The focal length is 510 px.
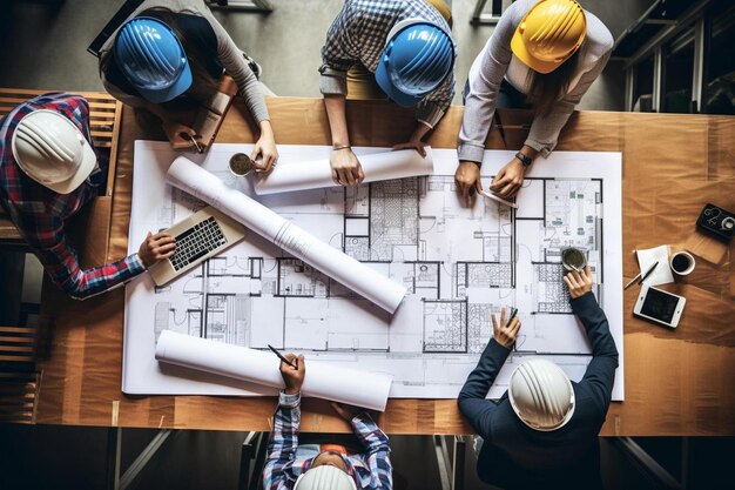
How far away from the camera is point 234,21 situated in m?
2.23

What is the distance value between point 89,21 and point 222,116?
4.21ft

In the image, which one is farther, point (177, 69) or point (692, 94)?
point (692, 94)

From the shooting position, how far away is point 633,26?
6.47 ft

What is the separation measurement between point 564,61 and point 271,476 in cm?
138

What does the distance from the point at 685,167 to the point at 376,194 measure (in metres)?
0.94

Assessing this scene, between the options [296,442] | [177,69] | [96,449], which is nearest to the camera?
[177,69]

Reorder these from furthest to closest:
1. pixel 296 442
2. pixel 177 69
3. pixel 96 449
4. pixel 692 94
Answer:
pixel 96 449 > pixel 692 94 > pixel 296 442 > pixel 177 69

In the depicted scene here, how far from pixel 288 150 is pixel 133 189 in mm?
475

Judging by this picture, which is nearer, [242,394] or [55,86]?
[242,394]

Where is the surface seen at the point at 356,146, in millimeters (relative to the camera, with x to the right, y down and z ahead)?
(-34, -296, 1518)

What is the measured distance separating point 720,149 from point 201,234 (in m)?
1.59

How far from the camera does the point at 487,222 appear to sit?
153cm

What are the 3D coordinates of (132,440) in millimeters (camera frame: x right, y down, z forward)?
(-1036, 857, 2223)

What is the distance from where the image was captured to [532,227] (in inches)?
60.2

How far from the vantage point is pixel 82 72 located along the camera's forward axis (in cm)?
225

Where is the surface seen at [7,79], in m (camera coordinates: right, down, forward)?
(-1.60, -0.74, 2.25)

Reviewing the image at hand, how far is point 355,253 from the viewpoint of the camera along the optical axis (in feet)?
5.01

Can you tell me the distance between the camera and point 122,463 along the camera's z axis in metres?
2.19

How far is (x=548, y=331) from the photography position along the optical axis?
1517 mm

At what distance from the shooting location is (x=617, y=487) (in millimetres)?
2189

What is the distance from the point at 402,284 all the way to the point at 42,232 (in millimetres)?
994

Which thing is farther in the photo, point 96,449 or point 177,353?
point 96,449
